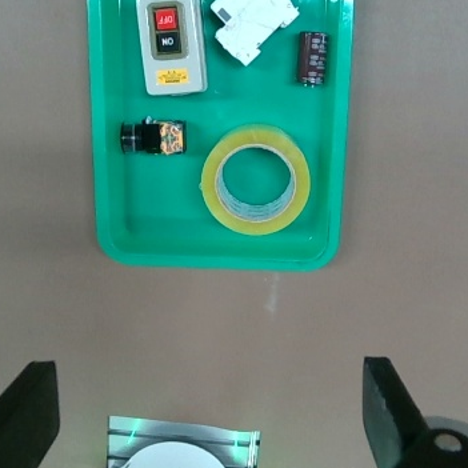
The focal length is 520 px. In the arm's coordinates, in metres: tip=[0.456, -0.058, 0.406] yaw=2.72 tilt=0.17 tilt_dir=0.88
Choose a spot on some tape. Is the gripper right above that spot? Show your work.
Tape: at (243, 218)
Going straight down, the gripper lands at: (250, 146)
Error right in the image ≈ -0.010 m
Error up in the image ≈ -0.076 m
Image right, in the arm's axes = (cos(yaw), sin(yaw)) = (cos(2.72), sin(2.72)) = (-0.912, 0.409)
Image up, in the arm's axes = (-sin(yaw), cos(yaw)) = (-0.409, -0.912)
Move = error right × image right + error up × image up = -0.010 × (-0.912, 0.409) + (-0.076) × (-0.409, -0.912) = (0.040, 0.065) m
Goal = tip + move = (0.456, -0.058) + (0.040, 0.065) = (0.496, 0.007) m
Length of the move = √(0.040² + 0.065²) = 0.076 m
Lined up (within 0.02 m)? 0.076 ≥ 0.02, so no
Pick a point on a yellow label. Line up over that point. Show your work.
Yellow label: at (178, 75)
Going straight down, the gripper lands at: (250, 146)
Error right in the image ≈ -0.069 m
Error up in the image ≈ 0.072 m
Image right, in the arm's axes = (cos(yaw), sin(yaw)) = (cos(2.72), sin(2.72)) = (-0.912, 0.409)
Image up, in the arm's axes = (-sin(yaw), cos(yaw)) = (-0.409, -0.912)
Move = error right × image right + error up × image up = -0.069 × (-0.912, 0.409) + 0.072 × (-0.409, -0.912) = (0.033, -0.094) m
Goal = tip + move = (0.456, -0.058) + (0.033, -0.094) = (0.489, -0.152) m
Length of the move = √(0.033² + (-0.094)²) = 0.100 m
Lined up before the move (within 0.02 m)? 0.100 ≥ 0.02, so no
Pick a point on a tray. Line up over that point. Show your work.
Tray: at (154, 220)
Going straight down, the gripper lands at: (250, 146)
Error right in the image ≈ -0.114 m
Error up in the image ≈ -0.093 m
Image right, in the arm's axes = (cos(yaw), sin(yaw)) = (cos(2.72), sin(2.72)) = (-0.912, 0.409)
Image up, in the arm's axes = (-sin(yaw), cos(yaw)) = (-0.409, -0.912)
Move = error right × image right + error up × image up = -0.114 × (-0.912, 0.409) + (-0.093) × (-0.409, -0.912) = (0.142, 0.038) m
Goal = tip + move = (0.456, -0.058) + (0.142, 0.038) = (0.598, -0.020) m
Length of the move = √(0.142² + 0.038²) = 0.147 m
Lined up before the move (within 0.02 m)? 0.147 ≥ 0.02, so no
